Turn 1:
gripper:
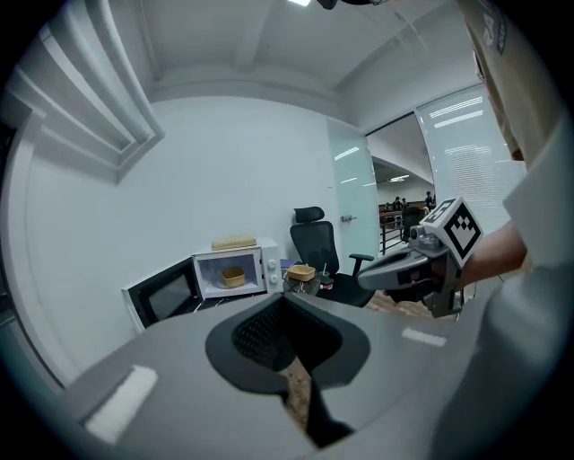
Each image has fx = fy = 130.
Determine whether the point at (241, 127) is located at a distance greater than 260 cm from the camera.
nope
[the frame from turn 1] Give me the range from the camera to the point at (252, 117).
The point at (252, 117) lies at roughly 118 cm from the camera.
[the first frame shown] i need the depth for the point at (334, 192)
The distance between the lens and the point at (334, 192) is 162 cm.
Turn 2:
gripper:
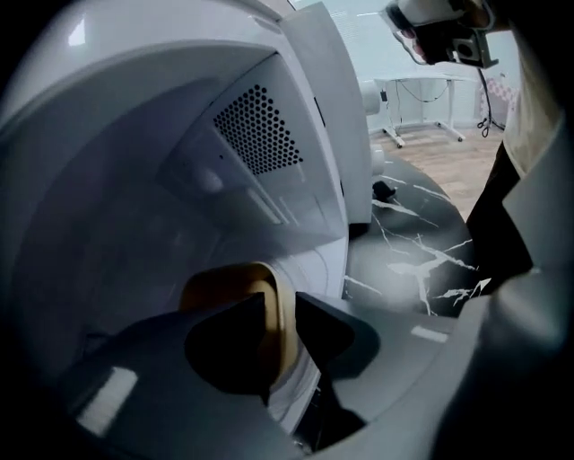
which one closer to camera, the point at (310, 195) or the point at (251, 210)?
Of the point at (310, 195) and the point at (251, 210), the one in front from the camera's view is the point at (310, 195).
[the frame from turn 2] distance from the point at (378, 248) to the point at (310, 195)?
The direct distance between the point at (378, 248) and the point at (310, 195) works out to 14 cm.
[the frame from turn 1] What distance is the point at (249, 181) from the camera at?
The point at (249, 181) lies at roughly 120 cm from the camera.
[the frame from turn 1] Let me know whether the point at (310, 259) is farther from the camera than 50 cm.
yep
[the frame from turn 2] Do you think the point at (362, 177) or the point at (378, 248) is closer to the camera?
Of the two, the point at (362, 177) and the point at (378, 248), the one nearest the camera is the point at (362, 177).
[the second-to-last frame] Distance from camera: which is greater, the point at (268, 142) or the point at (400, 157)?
Between the point at (268, 142) and the point at (400, 157), the greater distance from the camera belongs to the point at (400, 157).
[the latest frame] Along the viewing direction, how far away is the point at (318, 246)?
The point at (318, 246) sits 16 cm from the camera.
